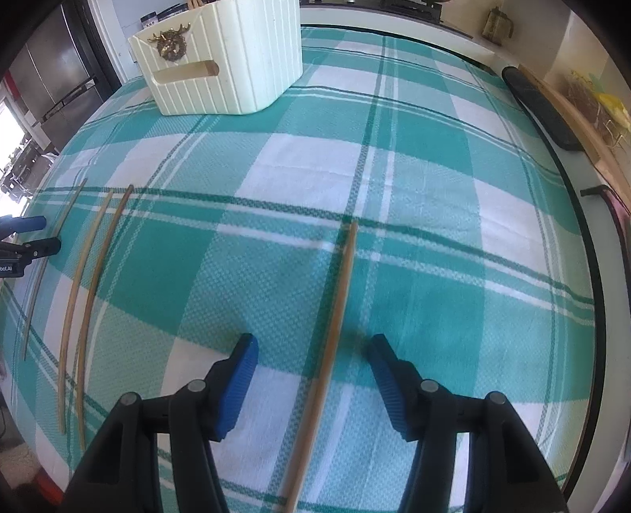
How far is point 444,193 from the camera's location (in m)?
0.162

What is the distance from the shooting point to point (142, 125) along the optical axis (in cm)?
22.2

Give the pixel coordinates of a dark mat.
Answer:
(543, 114)

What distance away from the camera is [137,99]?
0.269 metres

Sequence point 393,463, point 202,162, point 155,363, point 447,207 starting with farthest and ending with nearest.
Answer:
point 202,162
point 447,207
point 155,363
point 393,463

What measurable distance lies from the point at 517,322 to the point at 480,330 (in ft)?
0.118

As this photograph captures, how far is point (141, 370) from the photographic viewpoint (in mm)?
111

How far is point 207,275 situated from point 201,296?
1.3 cm

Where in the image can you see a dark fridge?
(57, 78)

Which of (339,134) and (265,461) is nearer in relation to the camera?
(265,461)

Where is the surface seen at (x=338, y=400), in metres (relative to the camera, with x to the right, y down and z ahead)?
(0.012, 0.072, 0.108)

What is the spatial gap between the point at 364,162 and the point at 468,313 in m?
0.128

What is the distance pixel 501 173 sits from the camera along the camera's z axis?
176 millimetres

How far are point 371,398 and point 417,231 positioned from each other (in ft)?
0.339

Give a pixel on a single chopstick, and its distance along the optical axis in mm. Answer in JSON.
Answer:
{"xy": [336, 316], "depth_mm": 127}

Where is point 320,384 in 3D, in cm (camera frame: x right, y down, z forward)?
(0.2, 6.4, 11.2)

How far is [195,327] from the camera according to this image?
0.124m

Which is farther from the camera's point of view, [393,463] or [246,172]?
[246,172]

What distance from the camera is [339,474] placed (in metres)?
0.089

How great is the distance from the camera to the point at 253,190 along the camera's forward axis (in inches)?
6.43
